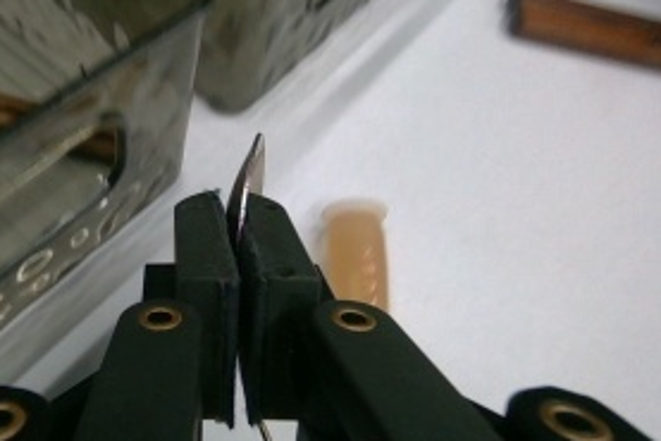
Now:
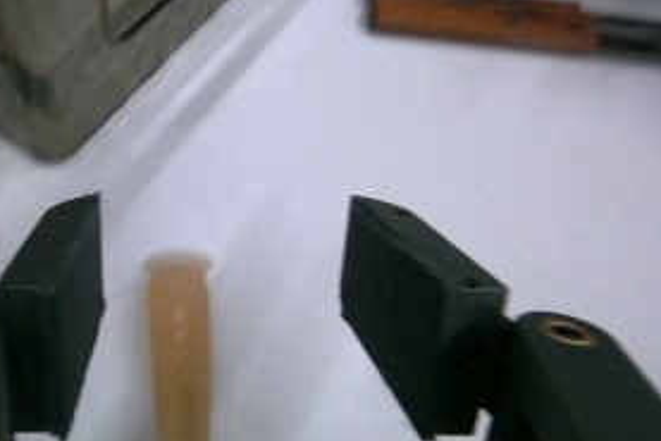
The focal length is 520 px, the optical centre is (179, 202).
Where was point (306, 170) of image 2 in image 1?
[456, 151]
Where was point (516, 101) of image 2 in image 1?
[652, 115]
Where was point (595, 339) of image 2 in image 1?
on the gripper
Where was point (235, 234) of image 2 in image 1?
[393, 197]
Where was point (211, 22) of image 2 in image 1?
[365, 9]
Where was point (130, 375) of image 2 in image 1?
hidden
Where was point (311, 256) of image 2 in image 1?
[462, 225]
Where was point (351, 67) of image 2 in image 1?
[495, 66]
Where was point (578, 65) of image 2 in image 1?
out of view
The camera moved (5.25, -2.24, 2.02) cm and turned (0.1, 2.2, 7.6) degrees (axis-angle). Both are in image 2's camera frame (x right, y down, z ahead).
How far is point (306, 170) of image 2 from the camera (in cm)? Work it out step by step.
Same point in image 1: (456, 151)
Lens distortion: small
Without the rotation = (456, 151) rotated by (-0.1, -2.2, -7.6) degrees = (422, 119)
Disparity in x = 422 − 306 = 116 px
Pixels from centre = 422 − 179 = 243 px
Depth = (focal length × move right − pixels from centre × move ahead) / disparity = (520 × 5.25 − 243 × 2.02) / 116 = (2730 − 490.86) / 116 = 2239.14 / 116 = 19.3 cm
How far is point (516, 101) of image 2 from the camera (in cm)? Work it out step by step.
Same point in image 1: (652, 115)
Lens distortion: small
Without the rotation = (652, 115) rotated by (-0.1, -2.2, -7.6) degrees = (602, 60)
Disparity in x = 602 − 516 = 86 px
Pixels from centre = 602 − 179 = 423 px
Depth = (focal length × move right − pixels from centre × move ahead) / disparity = (520 × 5.25 − 423 × 2.02) / 86 = (2730 − 854.46) / 86 = 1875.54 / 86 = 21.8 cm
